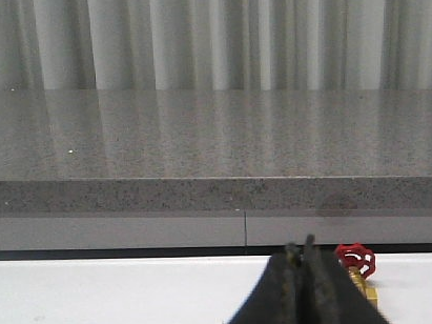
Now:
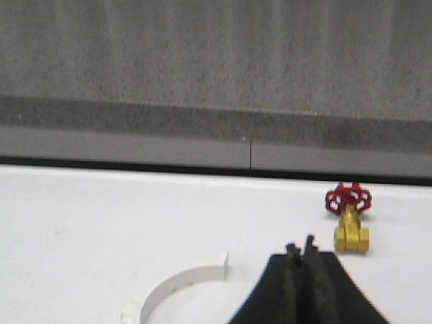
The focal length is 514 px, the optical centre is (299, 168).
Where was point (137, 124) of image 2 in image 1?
[127, 202]
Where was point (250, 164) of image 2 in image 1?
[245, 242]
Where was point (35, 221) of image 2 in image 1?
[14, 307]
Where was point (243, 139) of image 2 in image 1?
[236, 211]
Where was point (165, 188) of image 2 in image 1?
[156, 268]
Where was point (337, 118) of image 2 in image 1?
[331, 180]
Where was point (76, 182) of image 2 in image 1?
[61, 269]
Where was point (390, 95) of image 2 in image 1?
[382, 160]
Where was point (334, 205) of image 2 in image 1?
hidden
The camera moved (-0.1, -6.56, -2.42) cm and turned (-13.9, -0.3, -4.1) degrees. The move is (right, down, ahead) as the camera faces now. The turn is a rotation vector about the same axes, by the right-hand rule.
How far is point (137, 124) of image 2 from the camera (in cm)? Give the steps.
Match in image 1: (127, 202)
Lens distortion: small
Without the rotation = (127, 202) rotated by (13.9, 0.3, 4.1) degrees = (130, 64)
Shift in y = 64 - 124 = -60 px
Pixels from centre = 64 - 168 = -104 px
Depth = (focal length * move down - pixels from centre * move ahead) / shift = (514 * (-6.56) - (-104) * (-2.42)) / (-60) = (-3371.84 - 251.68) / (-60) = -3623.52 / (-60) = 60.4 cm
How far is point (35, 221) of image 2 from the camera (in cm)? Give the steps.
Match in image 1: (14, 307)
Lens distortion: small
Without the rotation = (14, 307) rotated by (13.9, 0.3, 4.1) degrees = (21, 159)
Shift in y = 159 - 221 = -62 px
Pixels from centre = 159 - 168 = -9 px
Depth = (focal length * move down - pixels from centre * move ahead) / shift = (514 * (-6.56) - (-9) * (-2.42)) / (-62) = (-3371.84 - 21.78) / (-62) = -3393.62 / (-62) = 54.7 cm
